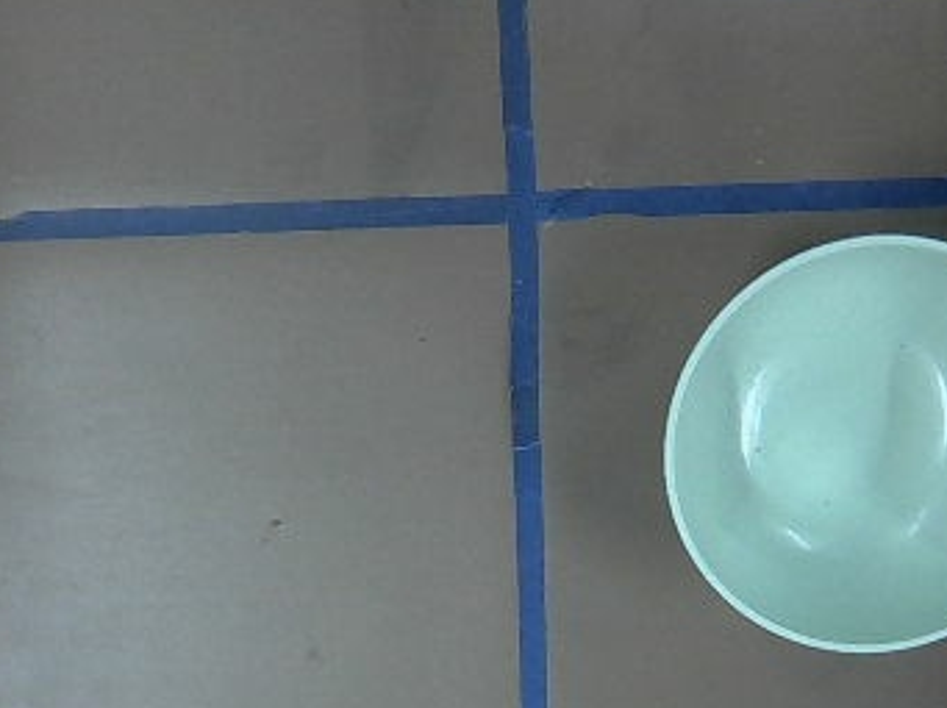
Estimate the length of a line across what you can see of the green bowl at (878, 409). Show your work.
True size ≈ 13.4 cm
Edges: (876, 237), (876, 651)
Size in pixels = 651 - 237 = 414 px
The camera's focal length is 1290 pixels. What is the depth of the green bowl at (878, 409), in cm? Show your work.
Distance = focal length * true size / size in pixels = 1290 * 13.4 / 414 = 41.8 cm
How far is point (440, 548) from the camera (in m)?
0.47
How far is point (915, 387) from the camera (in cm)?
45.5
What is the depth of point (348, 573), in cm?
47.7
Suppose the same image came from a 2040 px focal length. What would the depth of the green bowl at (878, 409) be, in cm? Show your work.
Distance = focal length * true size / size in pixels = 2040 * 13.4 / 414 = 66.0 cm
